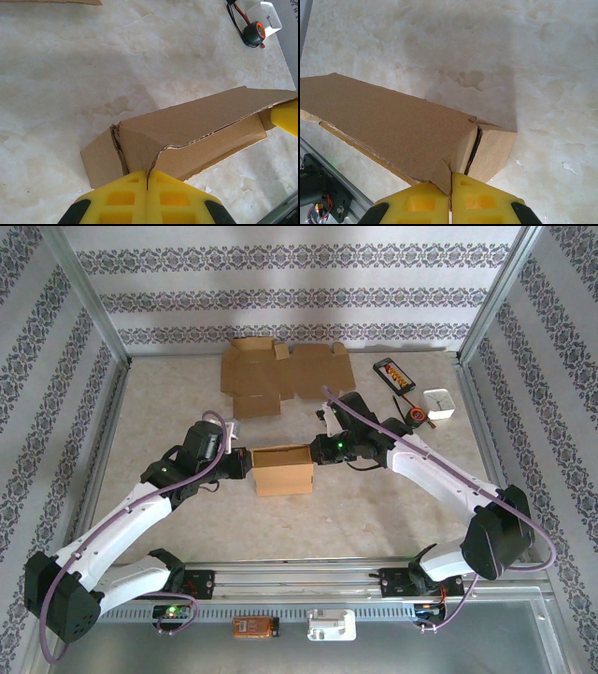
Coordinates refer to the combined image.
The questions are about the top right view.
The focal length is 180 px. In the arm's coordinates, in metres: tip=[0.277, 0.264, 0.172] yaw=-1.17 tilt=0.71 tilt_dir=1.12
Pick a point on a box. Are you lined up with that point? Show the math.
Box: pixel (393, 126)
Spot straight below the gripper: (487, 162)
Gap right in the image ≈ -0.035 m
Gap up in the image ≈ 0.029 m
Image right, in the arm's axes = (cos(yaw), sin(yaw)) = (cos(-1.17), sin(-1.17)) = (0.390, -0.921)
Image up, in the arm's axes = (-sin(yaw), cos(yaw)) = (0.921, 0.390)
Move = gap right · image right + gap up · image up = -0.035 · (0.390, -0.921) + 0.029 · (0.921, 0.390) = (0.013, 0.044) m
Goal = tip + move = (0.277, 0.264) + (0.013, 0.044) = (0.290, 0.308) m
Length of the move = √(0.013² + 0.044²) = 0.046 m
Lined up (within 0.02 m)? 0.046 ≥ 0.02, so no
